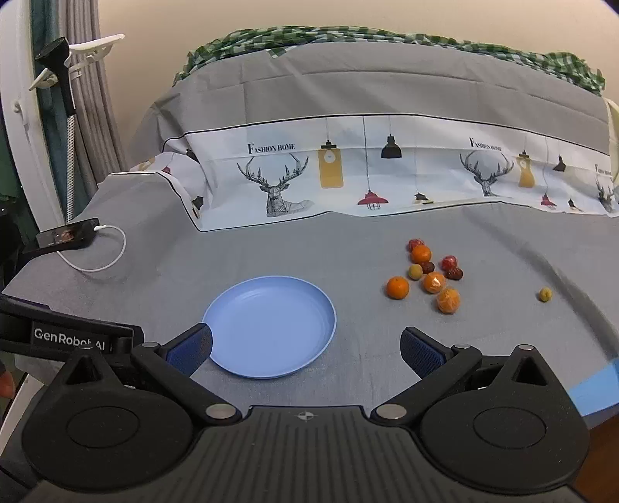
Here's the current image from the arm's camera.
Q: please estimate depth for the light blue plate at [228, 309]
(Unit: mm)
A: It's about 446 millimetres away.
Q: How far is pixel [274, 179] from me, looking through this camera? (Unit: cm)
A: Depth: 75.5 centimetres.
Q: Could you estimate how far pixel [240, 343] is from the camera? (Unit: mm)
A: Estimated at 397 millimetres.
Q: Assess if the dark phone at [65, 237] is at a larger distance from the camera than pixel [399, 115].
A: No
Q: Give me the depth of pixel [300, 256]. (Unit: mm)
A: Depth: 571 millimetres.
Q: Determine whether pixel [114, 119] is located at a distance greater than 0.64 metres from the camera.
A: Yes
